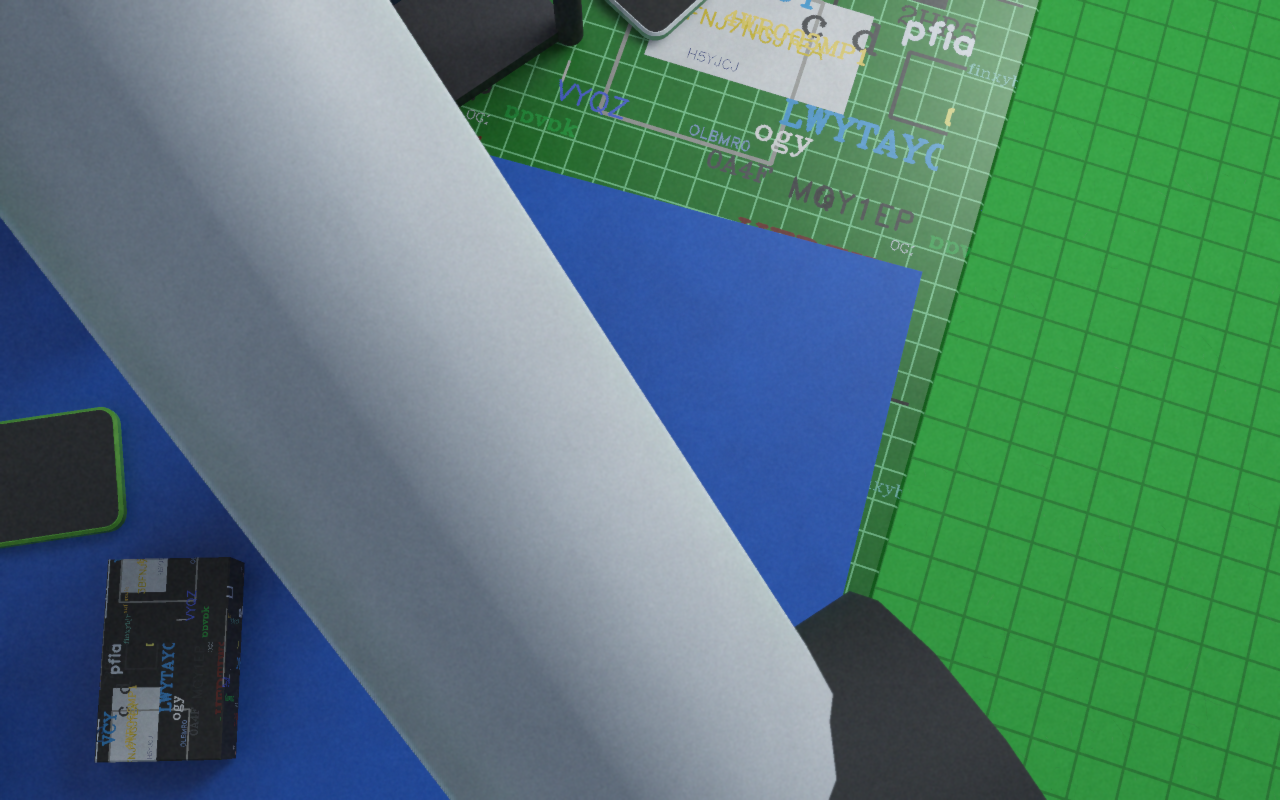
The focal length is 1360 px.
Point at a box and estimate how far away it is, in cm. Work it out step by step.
Position in the image: (170, 660)
Endpoints: (165, 760), (174, 558)
Apparent size = sqrt((174 - 165)^2 + (760 - 558)^2) = 202 px
Physical size: about 10.0 cm
Depth = focal length * physical size / apparent size = 1360 * 10.0 / 202 = 67.3 cm
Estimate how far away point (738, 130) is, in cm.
78.3
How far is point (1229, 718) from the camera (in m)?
1.465
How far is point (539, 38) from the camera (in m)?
0.782
